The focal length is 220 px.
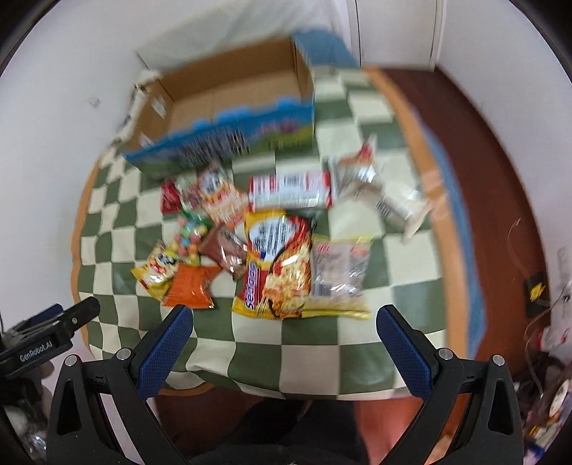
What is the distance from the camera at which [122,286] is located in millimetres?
372

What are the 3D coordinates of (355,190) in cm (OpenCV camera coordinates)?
(10.2, -7.3, 30.2)

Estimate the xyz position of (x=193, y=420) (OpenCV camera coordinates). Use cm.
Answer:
(-53.0, 104.1, 88.6)

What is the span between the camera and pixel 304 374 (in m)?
0.25

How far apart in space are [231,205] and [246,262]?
0.323ft

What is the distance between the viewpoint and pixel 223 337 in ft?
0.99

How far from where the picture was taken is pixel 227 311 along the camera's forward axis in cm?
31.6

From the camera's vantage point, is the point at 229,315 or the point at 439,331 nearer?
the point at 439,331

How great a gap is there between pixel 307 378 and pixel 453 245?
27.5 centimetres

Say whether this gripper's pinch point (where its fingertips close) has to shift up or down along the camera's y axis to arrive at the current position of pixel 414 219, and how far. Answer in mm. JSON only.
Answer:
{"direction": "up", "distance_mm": 67}

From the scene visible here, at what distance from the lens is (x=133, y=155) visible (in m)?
0.28

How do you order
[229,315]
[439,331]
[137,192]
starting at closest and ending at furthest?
[439,331] < [229,315] < [137,192]

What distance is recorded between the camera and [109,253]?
0.39m

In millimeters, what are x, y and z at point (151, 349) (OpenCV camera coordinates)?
(-56, 46, 73)

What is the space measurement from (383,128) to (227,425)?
1.38m

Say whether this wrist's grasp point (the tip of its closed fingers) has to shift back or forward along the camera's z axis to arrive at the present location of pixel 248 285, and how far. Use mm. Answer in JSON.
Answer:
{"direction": "forward", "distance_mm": 168}

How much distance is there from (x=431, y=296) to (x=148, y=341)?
0.31 metres

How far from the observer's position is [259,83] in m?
0.41

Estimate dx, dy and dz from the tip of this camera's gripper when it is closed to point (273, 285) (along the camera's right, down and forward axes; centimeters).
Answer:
(-1.6, 2.2, 15.7)

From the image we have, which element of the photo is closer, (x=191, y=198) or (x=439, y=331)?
(x=439, y=331)

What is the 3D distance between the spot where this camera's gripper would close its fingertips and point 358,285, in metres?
0.16

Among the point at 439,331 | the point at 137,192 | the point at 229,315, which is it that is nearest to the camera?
the point at 439,331

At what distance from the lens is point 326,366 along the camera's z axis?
0.823 ft

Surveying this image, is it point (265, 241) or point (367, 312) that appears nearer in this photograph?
point (367, 312)

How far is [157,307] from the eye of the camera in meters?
0.35

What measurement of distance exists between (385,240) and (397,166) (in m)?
0.13

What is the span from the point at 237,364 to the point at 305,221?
23.0cm
